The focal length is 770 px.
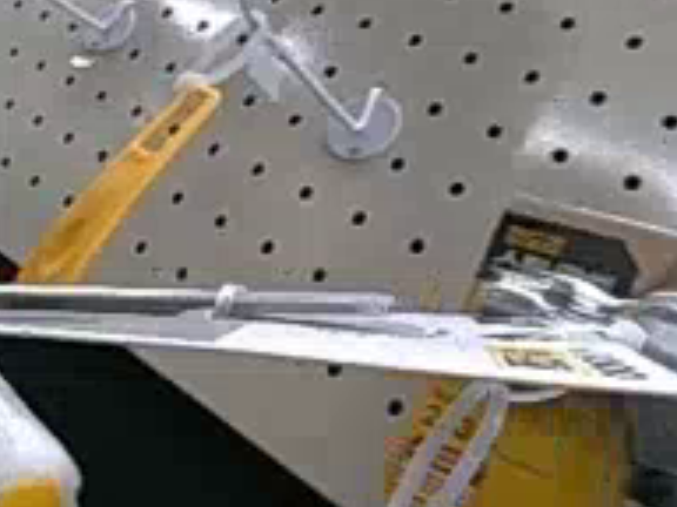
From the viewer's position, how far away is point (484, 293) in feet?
0.64

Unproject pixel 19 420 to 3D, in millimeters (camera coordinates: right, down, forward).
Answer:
(-90, 47, 210)

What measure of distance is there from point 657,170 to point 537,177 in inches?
1.67

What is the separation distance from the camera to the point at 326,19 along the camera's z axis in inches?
14.93

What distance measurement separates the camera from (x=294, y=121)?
0.36 metres

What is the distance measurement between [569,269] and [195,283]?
0.18 metres

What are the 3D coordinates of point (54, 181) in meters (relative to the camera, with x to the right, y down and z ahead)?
(-0.149, -0.038, 0.396)

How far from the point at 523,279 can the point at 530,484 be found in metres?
0.05

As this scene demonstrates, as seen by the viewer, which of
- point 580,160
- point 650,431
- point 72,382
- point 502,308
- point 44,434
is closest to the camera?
point 650,431

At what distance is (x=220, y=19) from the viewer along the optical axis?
0.41 m

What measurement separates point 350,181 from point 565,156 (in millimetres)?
88

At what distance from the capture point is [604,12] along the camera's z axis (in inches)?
12.91

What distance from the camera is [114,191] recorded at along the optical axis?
237 mm

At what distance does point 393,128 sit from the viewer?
13.09 inches

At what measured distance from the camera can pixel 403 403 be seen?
0.924 ft

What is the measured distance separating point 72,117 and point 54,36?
0.231ft

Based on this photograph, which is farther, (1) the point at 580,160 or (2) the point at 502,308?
(1) the point at 580,160

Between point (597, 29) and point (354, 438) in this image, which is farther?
point (597, 29)

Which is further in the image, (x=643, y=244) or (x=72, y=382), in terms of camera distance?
(x=72, y=382)

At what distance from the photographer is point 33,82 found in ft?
1.44

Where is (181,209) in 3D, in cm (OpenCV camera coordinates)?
(-7.4, -2.0, 35.6)

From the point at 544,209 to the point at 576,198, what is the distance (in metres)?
0.09

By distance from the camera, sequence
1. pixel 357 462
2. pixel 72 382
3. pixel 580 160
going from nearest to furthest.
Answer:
pixel 357 462 → pixel 580 160 → pixel 72 382
